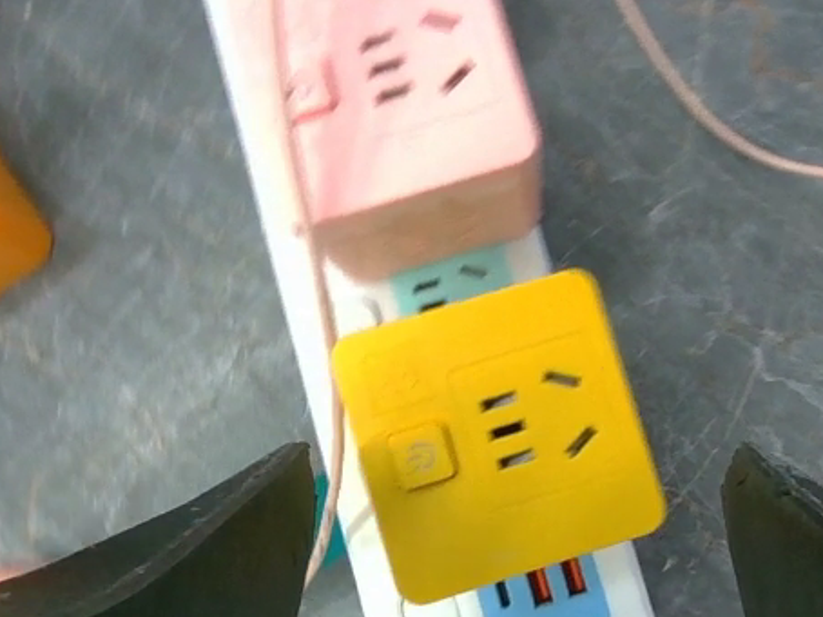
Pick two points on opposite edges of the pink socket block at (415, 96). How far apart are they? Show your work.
True size ~ 5.1 cm
Edges: (295, 133), (519, 66)
Size in the image = sqrt((519 - 295)**2 + (133 - 66)**2) = 234 px
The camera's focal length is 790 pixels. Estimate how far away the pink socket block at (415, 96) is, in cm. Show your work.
Distance = focal length * true size / size in the image = 790 * 5.1 / 234 = 17.2 cm
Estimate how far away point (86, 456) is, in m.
0.252
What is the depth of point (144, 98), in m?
0.265
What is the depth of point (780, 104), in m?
0.267
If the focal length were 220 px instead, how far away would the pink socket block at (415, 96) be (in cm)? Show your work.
Distance = focal length * true size / size in the image = 220 * 5.1 / 234 = 4.8 cm
